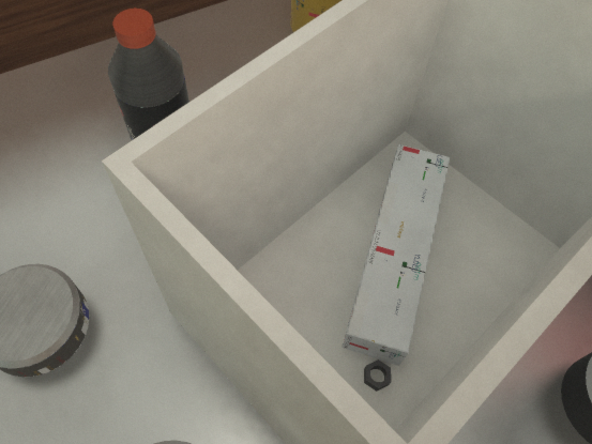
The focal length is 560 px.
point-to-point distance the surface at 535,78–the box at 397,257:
0.168 m.
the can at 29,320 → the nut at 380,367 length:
0.274 m.
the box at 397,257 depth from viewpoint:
0.457 m.
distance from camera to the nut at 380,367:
0.443 m.
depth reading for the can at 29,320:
0.423 m.
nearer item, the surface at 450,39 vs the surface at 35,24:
The surface at 450,39.
